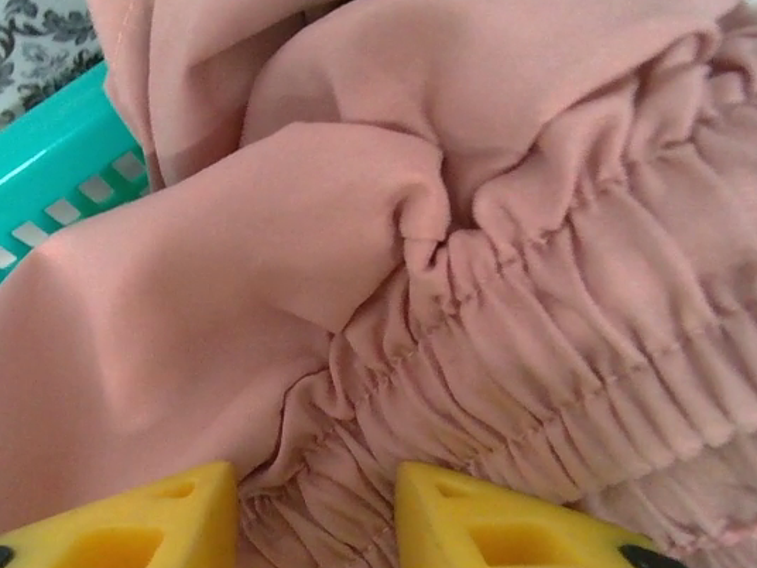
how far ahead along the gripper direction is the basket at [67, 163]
roughly 2.4 in

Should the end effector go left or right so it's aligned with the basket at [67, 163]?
left

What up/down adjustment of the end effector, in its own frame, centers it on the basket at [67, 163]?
up 1.6 in

